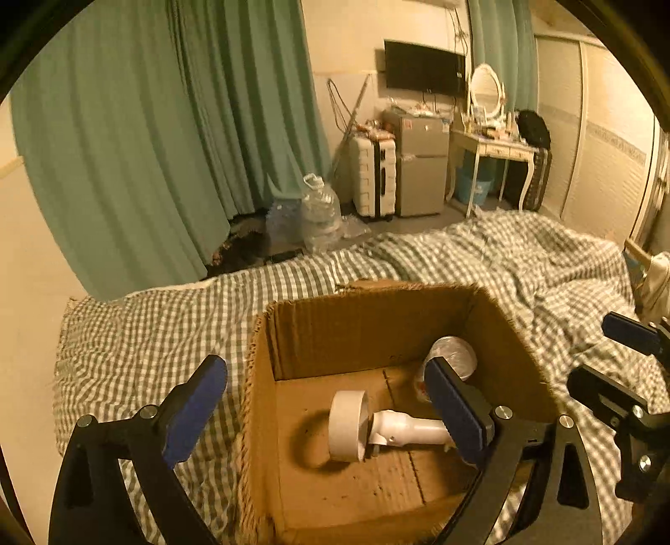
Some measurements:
- Depth order question: does the open cardboard box at (369, 331) come after the white suitcase at (375, 176) going away from the camera? Return a boolean.
- False
- Check whether the distance from the camera to the green-and-white checked blanket at (524, 260) is below 0.3 m. Return a boolean.
- False
- camera to the spot at pixel (156, 222) longer than camera to the small fridge at (421, 164)? Return a boolean.
- False
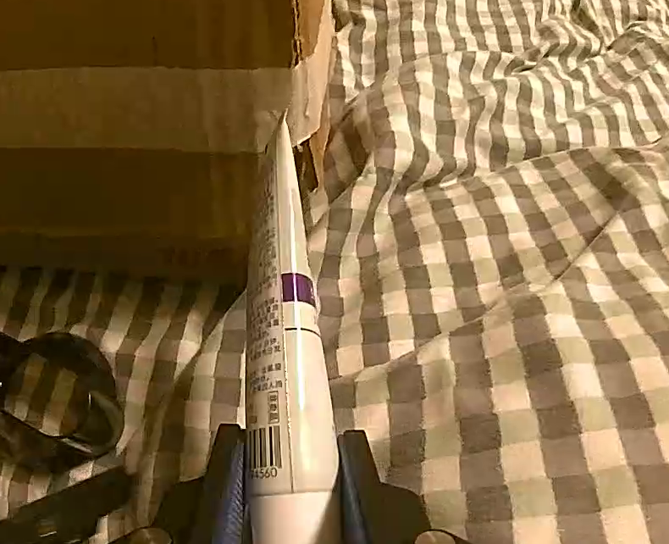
- Depth order question: does the white tube at (288, 334) come after the grey-and-white checked duvet at (631, 291) going away from the camera? Return a boolean.
- False
- Check whether the distance from the camera to the open cardboard box at (55, 80) is below 0.2 m. Return a boolean.
- True
- camera to the spot at pixel (325, 471) longer than camera to the spot at pixel (8, 151)? Return a boolean.
- False
